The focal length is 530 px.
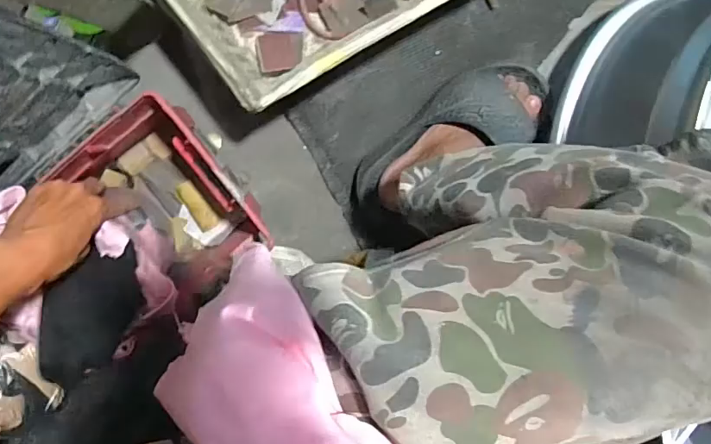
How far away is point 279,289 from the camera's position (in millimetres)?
325

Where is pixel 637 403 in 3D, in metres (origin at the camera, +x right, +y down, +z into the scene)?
(0.138, 0.073, 0.214)

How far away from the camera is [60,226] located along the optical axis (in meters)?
0.39

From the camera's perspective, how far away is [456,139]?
1.948ft

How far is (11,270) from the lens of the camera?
339mm

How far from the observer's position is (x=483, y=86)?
23.56 inches

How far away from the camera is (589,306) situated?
0.753 ft

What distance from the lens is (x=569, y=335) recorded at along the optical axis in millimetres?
231

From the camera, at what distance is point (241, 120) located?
634 millimetres

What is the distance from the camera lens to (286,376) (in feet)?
0.89
